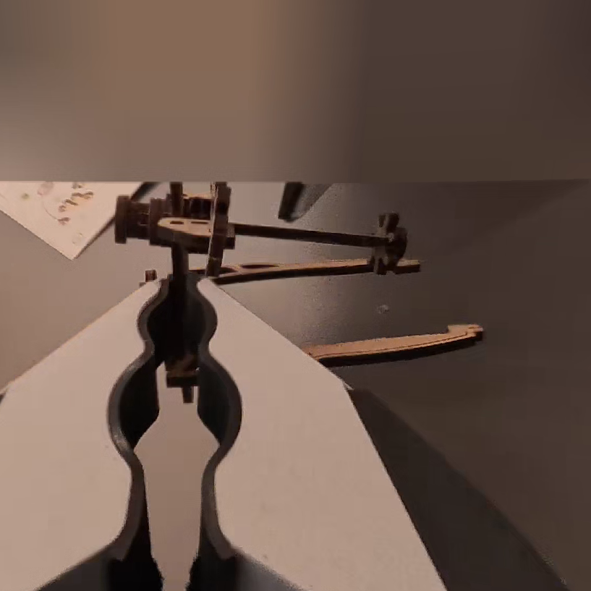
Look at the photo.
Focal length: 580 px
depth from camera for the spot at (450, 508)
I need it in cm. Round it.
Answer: approximately 8 centimeters
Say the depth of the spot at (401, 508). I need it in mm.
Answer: approximately 78 millimeters
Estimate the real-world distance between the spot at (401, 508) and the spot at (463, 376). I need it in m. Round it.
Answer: approximately 0.13 meters
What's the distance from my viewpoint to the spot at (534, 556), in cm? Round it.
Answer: approximately 7 centimeters
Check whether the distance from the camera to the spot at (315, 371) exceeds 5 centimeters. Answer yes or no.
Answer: yes
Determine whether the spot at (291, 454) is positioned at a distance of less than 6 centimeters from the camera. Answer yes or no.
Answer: no
